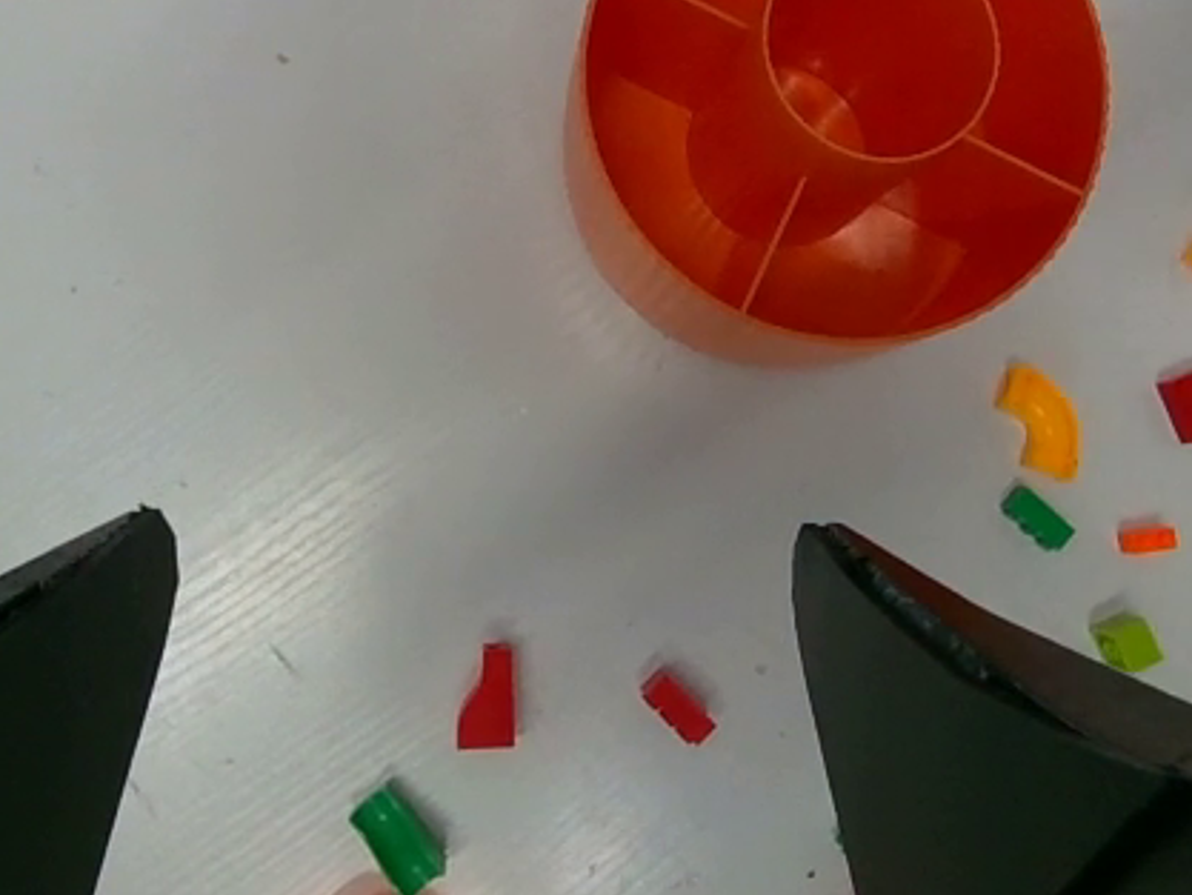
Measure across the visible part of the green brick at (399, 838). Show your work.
Actual size ≈ 3.3 cm
Endpoints: (367, 795), (430, 880)
Size in the image = √((430 - 367)² + (880 - 795)²) = 106 px
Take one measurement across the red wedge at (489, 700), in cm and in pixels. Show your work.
Actual size ≈ 3.5 cm
Endpoints: (484, 750), (496, 642)
Size in the image = √((496 - 484)² + (750 - 642)²) = 109 px
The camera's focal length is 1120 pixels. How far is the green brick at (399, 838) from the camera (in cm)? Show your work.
Depth = focal length × actual size / size in the image = 1120 × 3.3 / 106 = 34.9 cm
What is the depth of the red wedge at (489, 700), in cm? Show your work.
Depth = focal length × actual size / size in the image = 1120 × 3.5 / 109 = 36.0 cm
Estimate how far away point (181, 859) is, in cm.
36.9
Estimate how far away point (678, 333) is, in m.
0.359
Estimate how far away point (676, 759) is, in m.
0.381
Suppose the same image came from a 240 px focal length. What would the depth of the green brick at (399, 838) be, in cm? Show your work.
Depth = focal length × actual size / size in the image = 240 × 3.3 / 106 = 7.5 cm
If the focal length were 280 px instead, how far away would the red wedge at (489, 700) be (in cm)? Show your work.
Depth = focal length × actual size / size in the image = 280 × 3.5 / 109 = 9.0 cm
